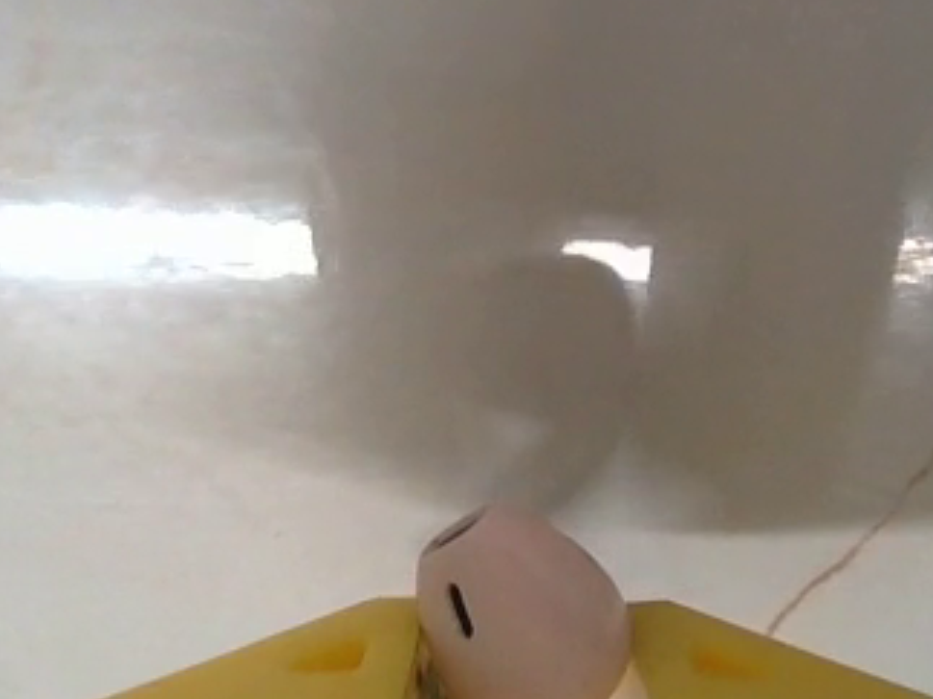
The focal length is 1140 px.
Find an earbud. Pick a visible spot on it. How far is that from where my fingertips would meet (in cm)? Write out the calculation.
Where the fingertips would meet: at (530, 655), depth ≈ 9.4 cm
Earbud: at (524, 616), depth ≈ 7.8 cm
Forward = object depth − fingertip depth = 7.8 − 9.4 = -1.6 cm
Right of the fingertips ≈ -0.1 cm
Down from the fingertips ≈ -0.9 cm
Distance = √(forward² + right² + down²) = √((-1.6)² + (-0.1)² + (-0.9)²) = 1.8 cm
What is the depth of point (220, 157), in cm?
8.6
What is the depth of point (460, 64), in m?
0.080
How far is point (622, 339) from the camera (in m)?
0.091
